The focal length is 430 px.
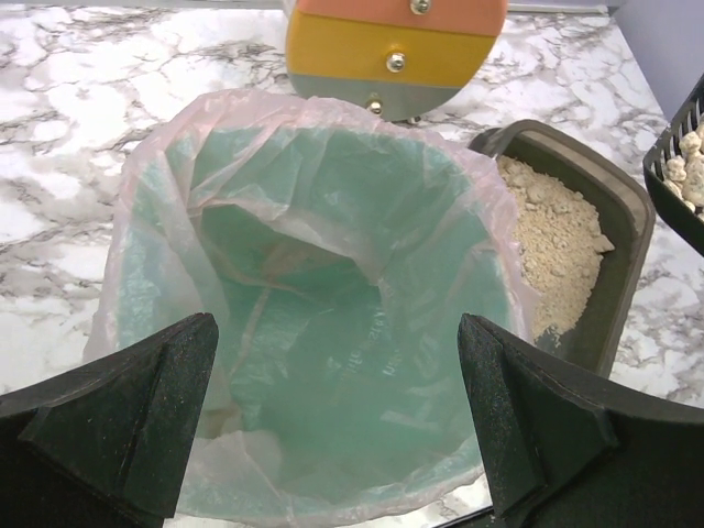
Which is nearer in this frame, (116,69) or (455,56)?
(455,56)

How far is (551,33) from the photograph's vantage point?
0.759m

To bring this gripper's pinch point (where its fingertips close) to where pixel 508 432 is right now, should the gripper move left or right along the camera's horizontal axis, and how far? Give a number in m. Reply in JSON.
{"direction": "right", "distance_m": 0.043}

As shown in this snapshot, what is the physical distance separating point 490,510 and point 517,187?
1.325 feet

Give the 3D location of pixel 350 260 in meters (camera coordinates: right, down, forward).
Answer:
(-0.005, -0.008, 0.383)

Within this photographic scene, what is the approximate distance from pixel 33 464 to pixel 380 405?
30.6 cm

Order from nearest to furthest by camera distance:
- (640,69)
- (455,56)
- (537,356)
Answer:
(537,356) → (455,56) → (640,69)

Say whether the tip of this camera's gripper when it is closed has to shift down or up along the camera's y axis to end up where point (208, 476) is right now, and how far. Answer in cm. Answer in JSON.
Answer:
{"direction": "down", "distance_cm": 7.5}

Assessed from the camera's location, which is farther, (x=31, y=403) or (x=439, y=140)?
(x=439, y=140)

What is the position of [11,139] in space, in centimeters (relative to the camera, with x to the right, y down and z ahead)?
(-38.2, -14.4, 47.3)

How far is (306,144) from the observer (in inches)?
10.34

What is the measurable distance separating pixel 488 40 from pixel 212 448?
0.473 meters

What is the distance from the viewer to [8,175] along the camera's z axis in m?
0.460

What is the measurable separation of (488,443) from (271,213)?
0.703 ft

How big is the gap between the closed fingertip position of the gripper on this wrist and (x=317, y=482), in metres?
0.117

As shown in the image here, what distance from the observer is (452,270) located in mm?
297

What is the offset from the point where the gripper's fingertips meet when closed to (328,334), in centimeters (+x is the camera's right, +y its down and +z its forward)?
(-2.2, 5.0, 30.8)

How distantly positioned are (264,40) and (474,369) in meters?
0.611

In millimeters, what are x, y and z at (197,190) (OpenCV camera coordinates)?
(-93, -46, 252)

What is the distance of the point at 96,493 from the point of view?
0.080 m

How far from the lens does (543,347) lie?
547 millimetres

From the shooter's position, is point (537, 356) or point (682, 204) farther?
point (682, 204)

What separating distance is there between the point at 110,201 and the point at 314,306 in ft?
0.842

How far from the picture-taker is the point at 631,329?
1.946ft

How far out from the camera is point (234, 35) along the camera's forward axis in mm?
592

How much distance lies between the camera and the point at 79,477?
0.245ft

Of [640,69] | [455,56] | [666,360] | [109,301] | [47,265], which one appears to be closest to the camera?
[109,301]
